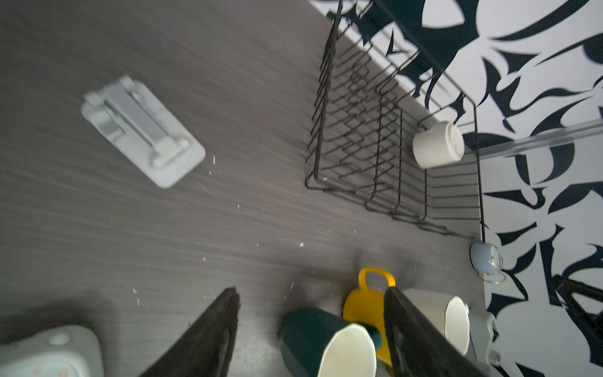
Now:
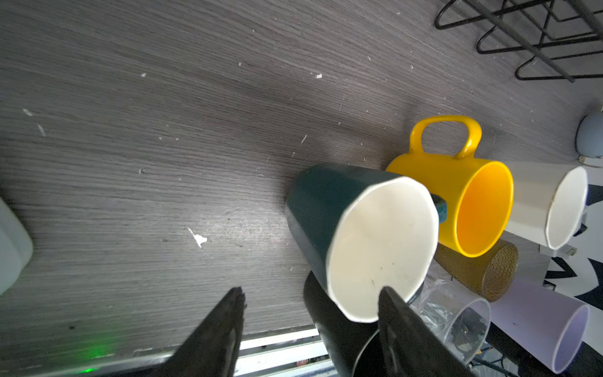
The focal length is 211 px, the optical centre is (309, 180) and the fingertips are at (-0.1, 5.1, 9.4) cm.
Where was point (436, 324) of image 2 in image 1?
out of view
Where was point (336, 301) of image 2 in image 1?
out of view
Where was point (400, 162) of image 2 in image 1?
[354, 297]
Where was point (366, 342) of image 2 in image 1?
out of view
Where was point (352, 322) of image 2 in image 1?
out of view
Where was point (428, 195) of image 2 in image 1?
[368, 334]
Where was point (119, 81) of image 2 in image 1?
[190, 264]
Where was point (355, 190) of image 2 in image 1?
[327, 334]
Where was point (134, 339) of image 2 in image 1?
out of view
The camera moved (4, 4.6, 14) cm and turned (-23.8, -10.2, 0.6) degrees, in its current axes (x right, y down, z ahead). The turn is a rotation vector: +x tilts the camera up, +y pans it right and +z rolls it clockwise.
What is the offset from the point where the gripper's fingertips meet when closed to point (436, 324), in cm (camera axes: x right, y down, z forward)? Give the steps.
In image 1: out of view, so can't triangulate
Depth by eye ≈ 23.4 cm
Right of the camera ≈ 14.1 cm
Down from the camera ≈ 15.0 cm
From the fingertips = (right, down, depth) − fingertips = (14.1, 15.0, 23.4) − (-0.1, 5.1, 9.4) = (14.2, 9.9, 14.0) cm
Would the fingertips close on that exact spot? no
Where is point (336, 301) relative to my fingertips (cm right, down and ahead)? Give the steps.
In image 1: out of view, so can't triangulate
Depth by eye ≈ 11.2 cm
Right of the camera ≈ 1.4 cm
Down from the camera ≈ 6.1 cm
From the fingertips = (right, down, depth) − fingertips = (1.4, 6.1, 11.2) − (-0.1, 5.1, 9.4) = (1.5, 1.0, 1.8) cm
Would the fingertips close on that exact spot? maybe
